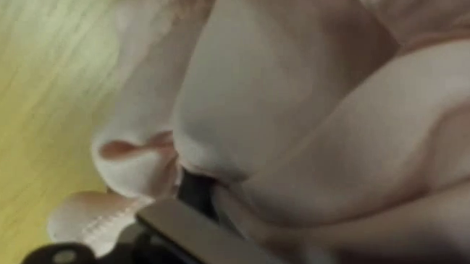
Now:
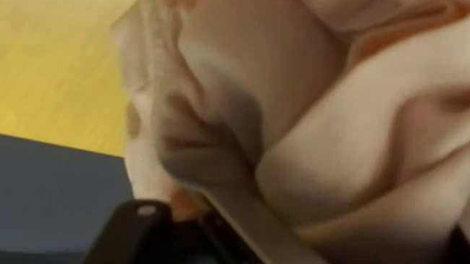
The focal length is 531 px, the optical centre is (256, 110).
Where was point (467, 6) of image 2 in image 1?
moved
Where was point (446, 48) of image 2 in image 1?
moved
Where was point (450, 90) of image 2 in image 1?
moved
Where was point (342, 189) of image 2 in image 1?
moved
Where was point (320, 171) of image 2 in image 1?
moved
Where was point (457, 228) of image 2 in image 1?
on the gripper
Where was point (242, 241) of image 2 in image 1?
on the gripper
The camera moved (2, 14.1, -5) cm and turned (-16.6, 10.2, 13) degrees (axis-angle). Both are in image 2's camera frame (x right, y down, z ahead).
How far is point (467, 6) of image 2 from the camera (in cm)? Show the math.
Same point in image 1: it moved, so can't triangulate
Depth ≈ 11.1 cm
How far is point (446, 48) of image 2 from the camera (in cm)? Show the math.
Same point in image 1: it moved, so can't triangulate
Depth ≈ 10.8 cm
